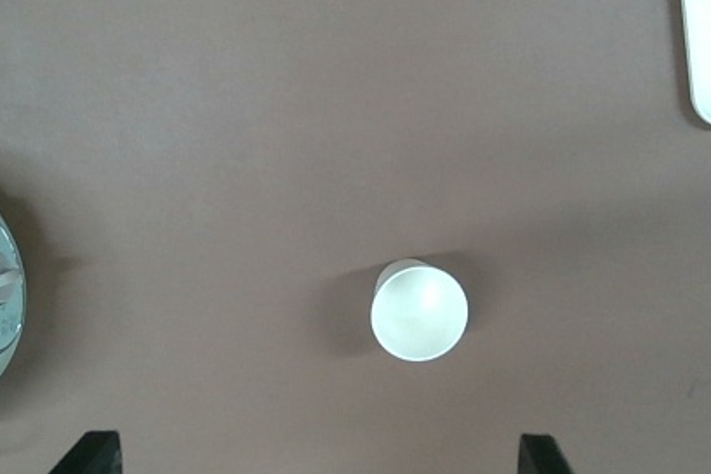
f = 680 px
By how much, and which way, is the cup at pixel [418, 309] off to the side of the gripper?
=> The lateral shift required before the jaws line up with the cup at pixel [418, 309] is 5.5 cm right.
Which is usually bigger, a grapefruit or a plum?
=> A grapefruit
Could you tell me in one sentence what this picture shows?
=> A white cup-like object sits on a plain brownish-grey surface, with part of a clear or pale round item at the left edge, a white rounded corner at the top right, and two dark gripper tips at the bottom.
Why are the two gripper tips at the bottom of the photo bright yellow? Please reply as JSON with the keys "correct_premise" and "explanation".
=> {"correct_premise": false, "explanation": "The two gripper tips at the bottom are black or very dark, not bright yellow."}
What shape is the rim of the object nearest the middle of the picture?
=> Its rim is round.
